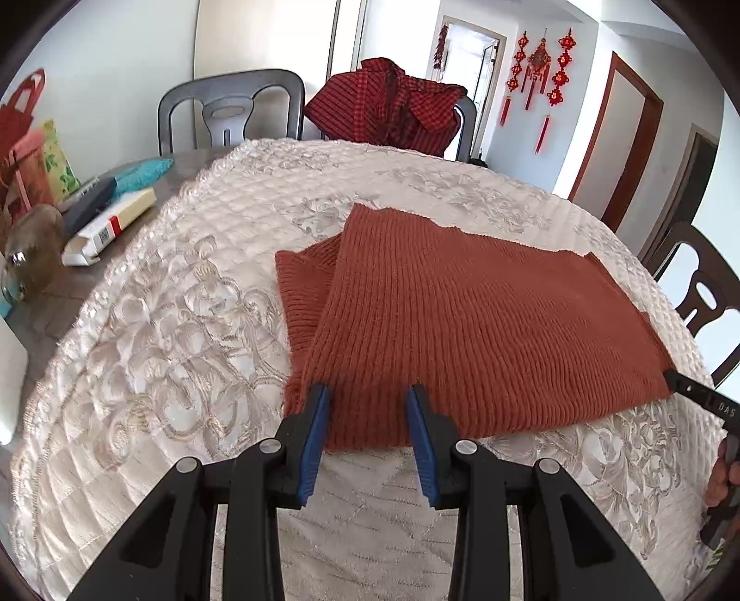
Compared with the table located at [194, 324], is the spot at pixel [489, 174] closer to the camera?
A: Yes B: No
B
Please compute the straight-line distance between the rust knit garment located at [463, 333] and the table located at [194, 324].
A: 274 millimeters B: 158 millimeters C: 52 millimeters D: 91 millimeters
B
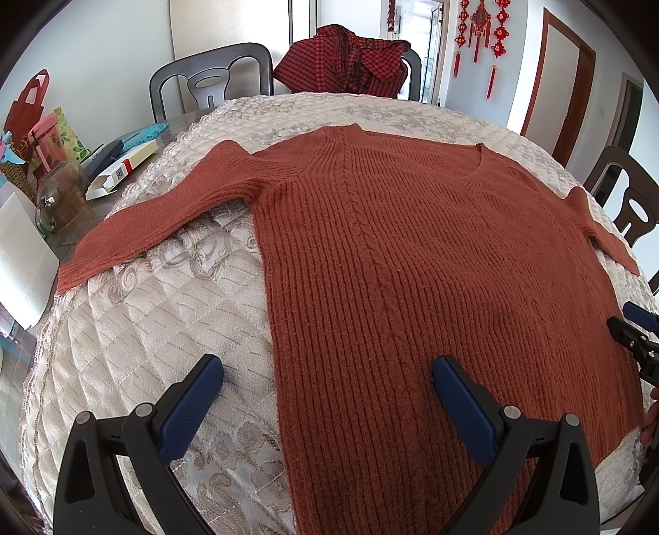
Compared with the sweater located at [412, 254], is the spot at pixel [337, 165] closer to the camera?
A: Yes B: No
B
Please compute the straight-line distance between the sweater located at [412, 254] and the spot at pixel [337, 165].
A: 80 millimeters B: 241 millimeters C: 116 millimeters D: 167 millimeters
C
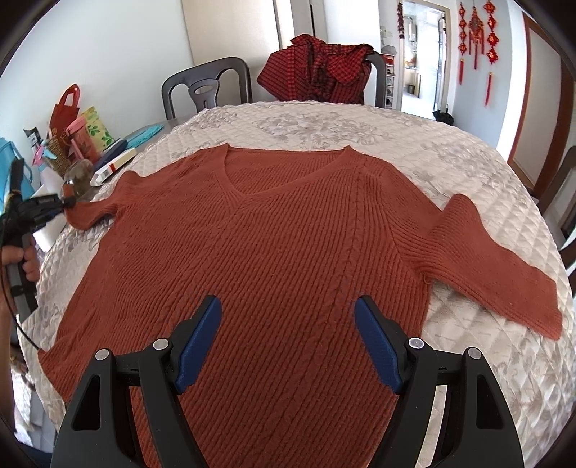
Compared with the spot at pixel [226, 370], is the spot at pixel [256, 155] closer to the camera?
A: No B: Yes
A
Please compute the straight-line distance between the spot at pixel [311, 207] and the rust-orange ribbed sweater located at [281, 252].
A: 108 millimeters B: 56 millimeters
B
